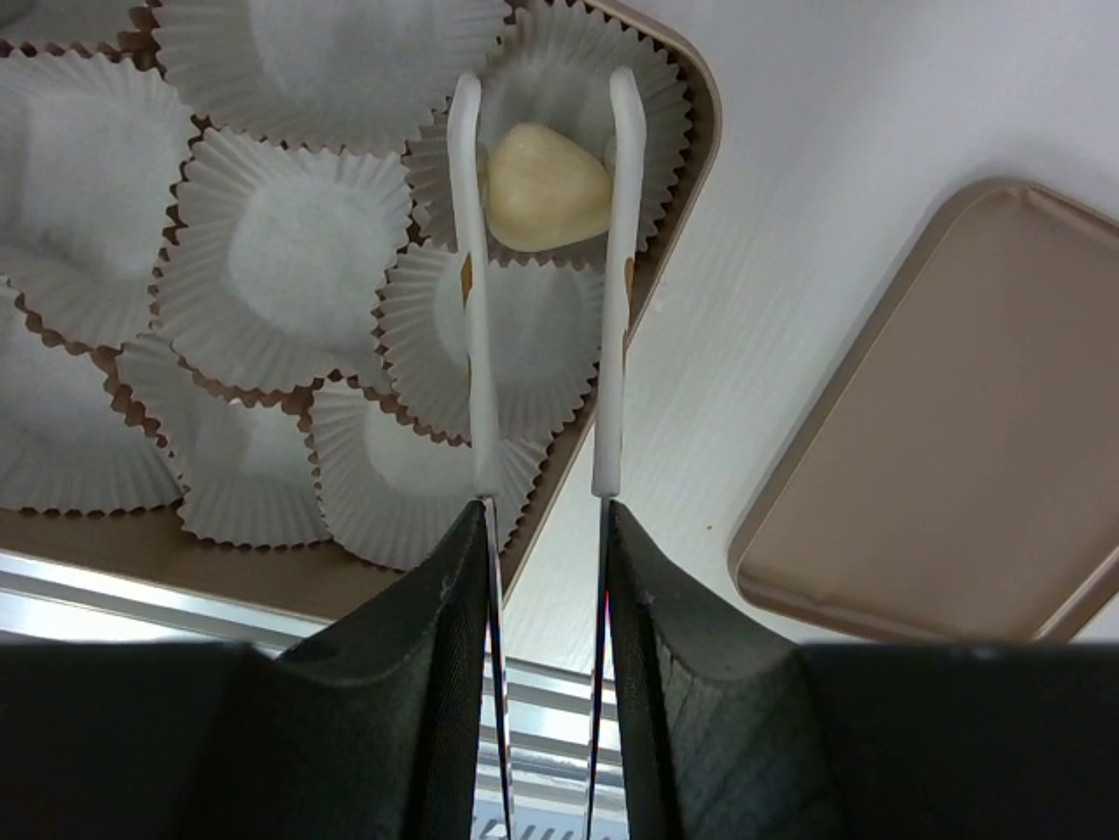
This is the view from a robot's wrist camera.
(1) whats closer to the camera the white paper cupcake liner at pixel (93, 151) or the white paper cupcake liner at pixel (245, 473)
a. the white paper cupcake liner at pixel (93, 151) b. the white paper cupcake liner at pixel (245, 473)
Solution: a. the white paper cupcake liner at pixel (93, 151)
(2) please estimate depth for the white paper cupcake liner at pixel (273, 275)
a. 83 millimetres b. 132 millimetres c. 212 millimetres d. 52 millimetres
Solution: c. 212 millimetres
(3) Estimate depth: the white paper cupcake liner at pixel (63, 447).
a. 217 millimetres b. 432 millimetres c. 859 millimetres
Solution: a. 217 millimetres
